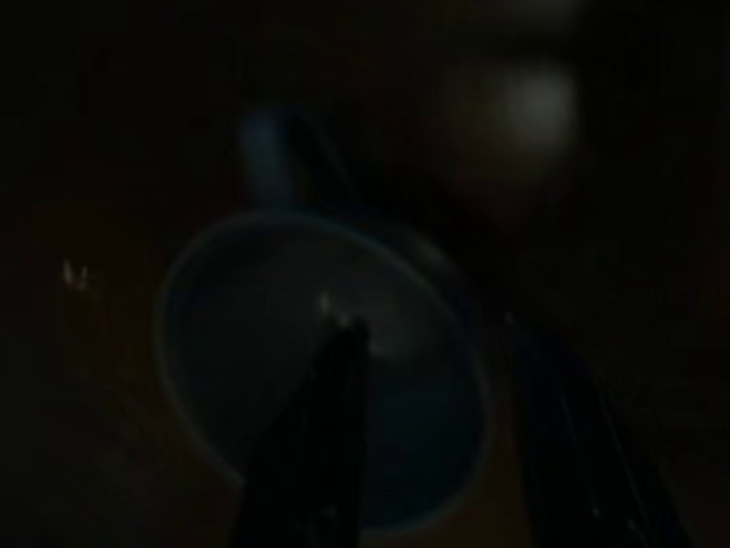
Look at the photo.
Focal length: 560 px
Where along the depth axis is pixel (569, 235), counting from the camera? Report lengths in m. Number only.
0.172

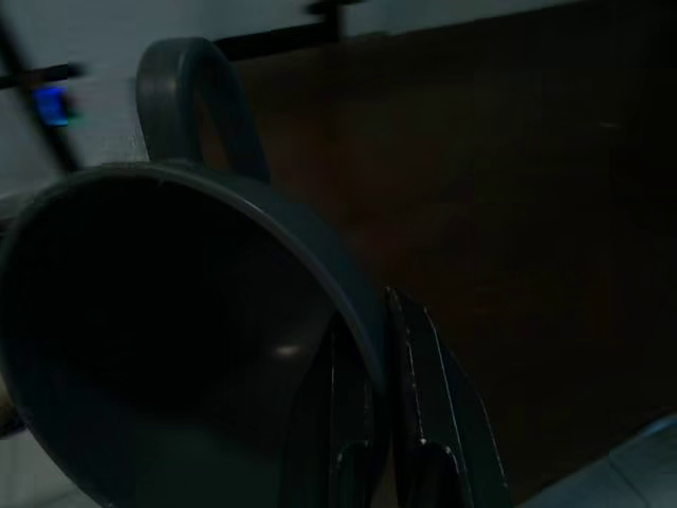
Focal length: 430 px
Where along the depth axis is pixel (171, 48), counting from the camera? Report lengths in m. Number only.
0.087

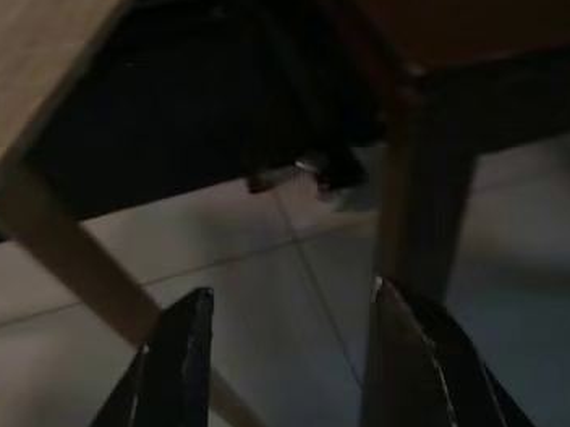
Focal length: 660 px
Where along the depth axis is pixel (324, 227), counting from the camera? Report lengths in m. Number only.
1.100

